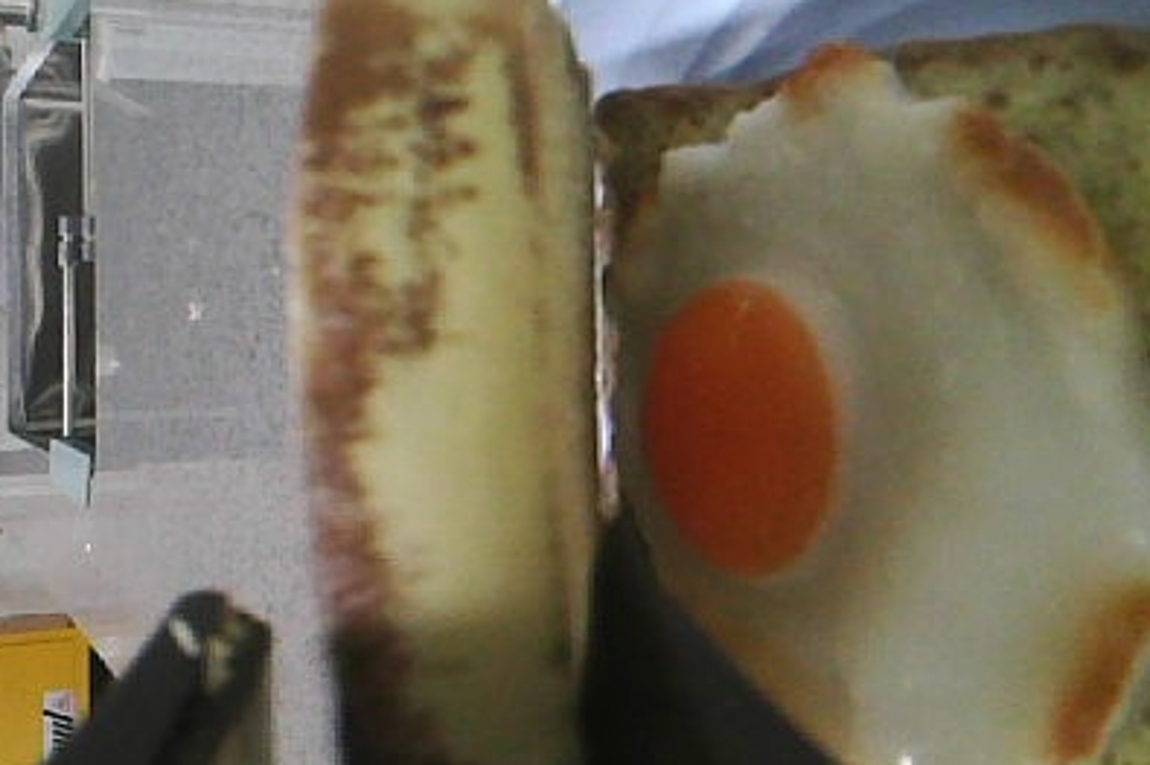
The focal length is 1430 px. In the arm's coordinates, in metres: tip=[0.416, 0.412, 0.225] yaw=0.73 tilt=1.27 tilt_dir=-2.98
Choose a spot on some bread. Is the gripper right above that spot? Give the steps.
Bread: at (446, 484)
Going straight down, the gripper lands at: (1094, 662)
Gap right in the image: about 0.017 m, ignoring height (the point only appears left of the landing spot because of the viewpoint)
Gap up in the image: about 0.017 m
Image right, in the arm's axes = (cos(yaw), sin(yaw)) = (cos(0.73), sin(0.73)) = (0.745, 0.667)
Image up, in the arm's axes = (-sin(yaw), cos(yaw)) = (-0.667, 0.745)
Move = gap right * image right + gap up * image up = 0.017 * (0.745, 0.667) + 0.017 * (-0.667, 0.745) = (0.001, 0.024) m
New position = tip + move = (0.416, 0.412) + (0.001, 0.024) = (0.417, 0.436) m
Distance to move = sqrt(0.001^2 + 0.024^2) = 0.024 m
Lined up (within 0.02 m)? 0.024 >= 0.02, so no
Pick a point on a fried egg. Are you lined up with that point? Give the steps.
Fried egg: at (892, 484)
Going straight down, the gripper lands at: (1094, 662)
Gap right in the image: about -0.023 m
Gap up in the image: about 0.019 m
Image right, in the arm's axes = (cos(yaw), sin(yaw)) = (cos(0.73), sin(0.73)) = (0.745, 0.667)
Image up, in the arm's axes = (-sin(yaw), cos(yaw)) = (-0.667, 0.745)
Move = gap right * image right + gap up * image up = -0.023 * (0.745, 0.667) + 0.019 * (-0.667, 0.745) = (-0.030, -0.001) m
New position = tip + move = (0.416, 0.412) + (-0.030, -0.001) = (0.386, 0.411) m
Distance to move = sqrt((-0.030)^2 + (-0.001)^2) = 0.030 m
Lined up (within 0.02 m)? 0.030 >= 0.02, so no
